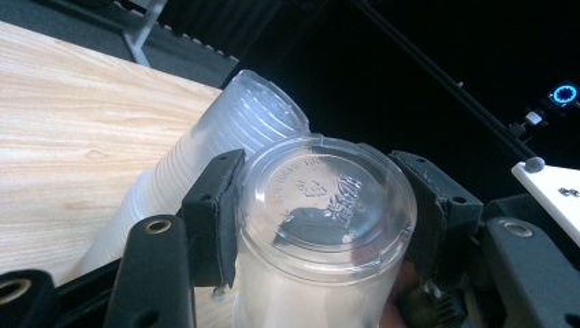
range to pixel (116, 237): 18cm
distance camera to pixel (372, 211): 8cm
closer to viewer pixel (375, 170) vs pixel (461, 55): pixel (375, 170)
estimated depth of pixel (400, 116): 123cm
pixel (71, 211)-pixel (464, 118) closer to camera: pixel (71, 211)
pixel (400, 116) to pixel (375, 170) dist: 123cm
